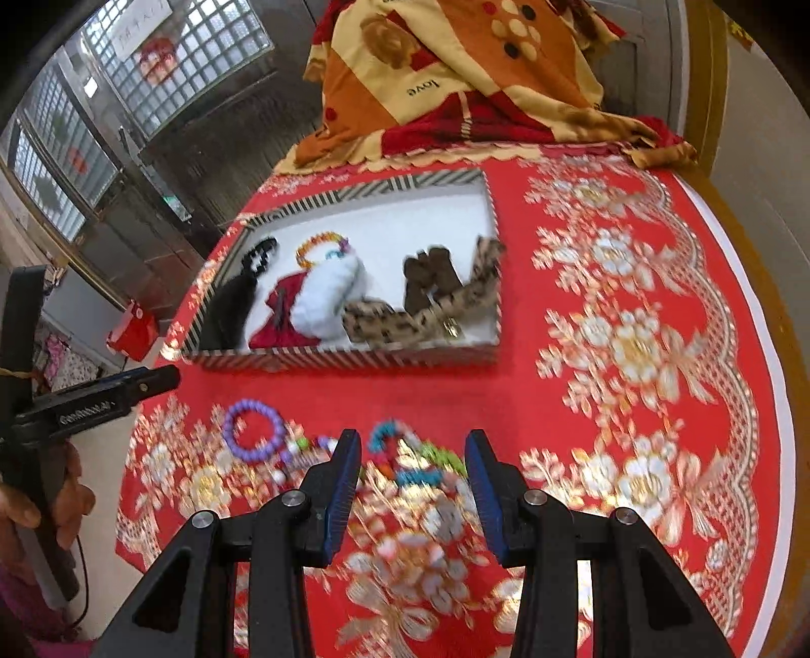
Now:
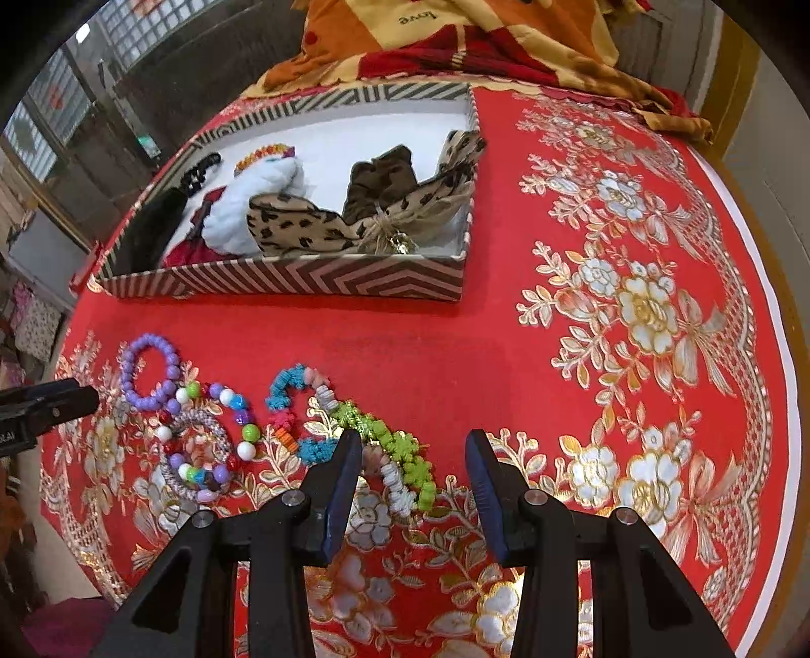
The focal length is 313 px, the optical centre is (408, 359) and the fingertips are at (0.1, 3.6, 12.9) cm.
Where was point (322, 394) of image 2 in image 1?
[409, 437]
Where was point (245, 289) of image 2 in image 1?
[336, 366]
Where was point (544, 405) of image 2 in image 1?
[559, 430]
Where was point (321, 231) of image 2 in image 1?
[395, 324]
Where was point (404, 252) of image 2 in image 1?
[456, 335]
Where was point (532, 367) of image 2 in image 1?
[549, 406]
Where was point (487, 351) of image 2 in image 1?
[517, 399]
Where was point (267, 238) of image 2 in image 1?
[357, 332]
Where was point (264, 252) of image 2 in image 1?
[353, 339]
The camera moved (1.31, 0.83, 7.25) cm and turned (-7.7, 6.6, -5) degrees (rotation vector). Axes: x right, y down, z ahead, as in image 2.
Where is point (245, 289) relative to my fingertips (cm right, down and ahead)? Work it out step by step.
Match in image 1: (336, 366)
Lens distortion: too large to triangulate
Estimated depth ≈ 17.0 cm
Right of the camera ≈ -10.0 cm
Down from the camera ≈ -4.3 cm
Offset = (right, down, depth) − fingertips = (-10.0, -4.3, 17.0) − (0.1, 3.6, 12.9) = (-10.1, -7.9, 4.1) cm
Between the fingers? no
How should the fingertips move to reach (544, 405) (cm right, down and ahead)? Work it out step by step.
Match in image 1: (559, 430)
Lens distortion: too large to triangulate
Estimated depth ≈ 13.6 cm
Right of the camera ≈ 6.4 cm
Down from the camera ≈ 2.2 cm
Offset = (right, down, depth) − fingertips = (6.4, 2.2, 13.6) − (0.1, 3.6, 12.9) = (6.3, -1.4, 0.7) cm
Between the fingers? no
